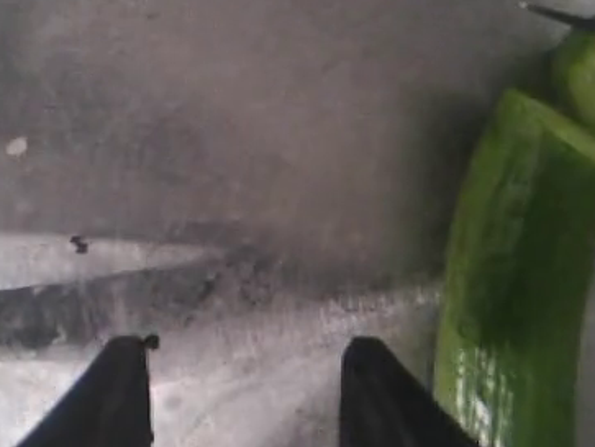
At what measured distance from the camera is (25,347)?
6.01 inches

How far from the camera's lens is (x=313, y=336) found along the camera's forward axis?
160 mm

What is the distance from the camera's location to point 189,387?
0.158 m

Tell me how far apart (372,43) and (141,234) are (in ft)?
0.194

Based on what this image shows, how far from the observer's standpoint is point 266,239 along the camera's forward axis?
0.518 feet

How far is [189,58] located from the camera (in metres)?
0.153

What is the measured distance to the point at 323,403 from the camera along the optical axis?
0.162 m

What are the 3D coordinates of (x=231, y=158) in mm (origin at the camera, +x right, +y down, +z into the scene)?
(-13, -13, 157)

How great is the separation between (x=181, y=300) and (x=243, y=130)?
35 mm

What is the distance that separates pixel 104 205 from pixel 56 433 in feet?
0.234

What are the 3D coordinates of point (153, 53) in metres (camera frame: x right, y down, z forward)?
(-0.028, -0.033, 0.152)

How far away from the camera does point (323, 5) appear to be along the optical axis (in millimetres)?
157

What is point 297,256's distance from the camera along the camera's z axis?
159 mm

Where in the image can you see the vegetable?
[515,284]
